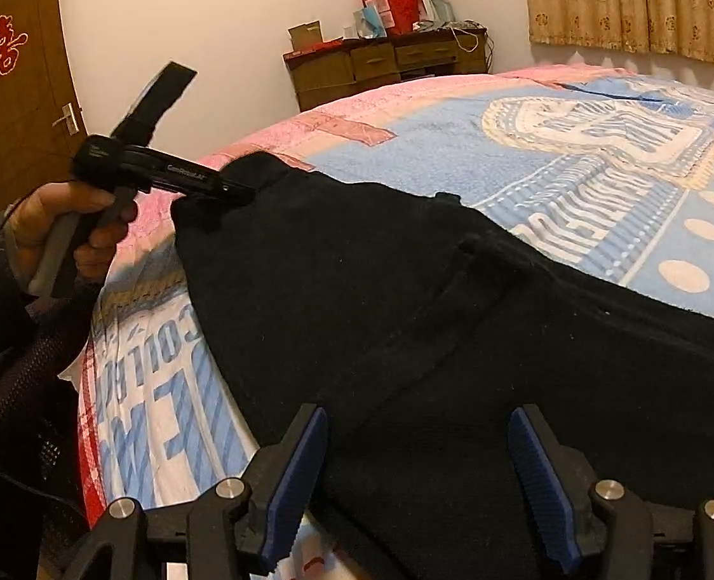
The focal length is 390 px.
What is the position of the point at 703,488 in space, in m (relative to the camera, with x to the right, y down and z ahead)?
(0.098, 0.058, 0.068)

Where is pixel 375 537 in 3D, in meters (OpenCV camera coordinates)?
(0.003, 0.074, 0.101)

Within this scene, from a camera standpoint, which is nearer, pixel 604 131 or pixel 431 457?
pixel 431 457

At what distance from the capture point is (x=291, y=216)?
28.0 centimetres

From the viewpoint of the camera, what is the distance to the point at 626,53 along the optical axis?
1474 mm

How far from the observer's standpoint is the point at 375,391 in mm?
136

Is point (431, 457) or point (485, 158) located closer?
point (431, 457)

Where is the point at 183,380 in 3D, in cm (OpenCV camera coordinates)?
(-10.2, 5.0, 20.6)

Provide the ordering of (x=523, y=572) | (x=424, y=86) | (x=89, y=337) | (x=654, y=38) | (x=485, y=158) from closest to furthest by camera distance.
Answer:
(x=523, y=572), (x=89, y=337), (x=485, y=158), (x=424, y=86), (x=654, y=38)

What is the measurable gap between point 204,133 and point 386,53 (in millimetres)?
1067

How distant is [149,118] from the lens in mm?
260

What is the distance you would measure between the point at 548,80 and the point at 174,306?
844mm

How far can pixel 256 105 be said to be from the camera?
2054mm

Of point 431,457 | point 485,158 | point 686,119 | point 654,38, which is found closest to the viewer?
point 431,457

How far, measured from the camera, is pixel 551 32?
1.72m

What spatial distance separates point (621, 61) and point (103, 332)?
2.46 m

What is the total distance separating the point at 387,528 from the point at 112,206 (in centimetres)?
30.5

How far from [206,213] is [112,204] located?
3.52 inches

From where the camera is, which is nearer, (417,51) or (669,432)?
(669,432)

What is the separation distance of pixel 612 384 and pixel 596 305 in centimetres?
3.8

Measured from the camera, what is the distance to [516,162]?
0.32 m

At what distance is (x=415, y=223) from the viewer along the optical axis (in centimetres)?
21.8

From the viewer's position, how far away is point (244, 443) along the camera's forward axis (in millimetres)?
157
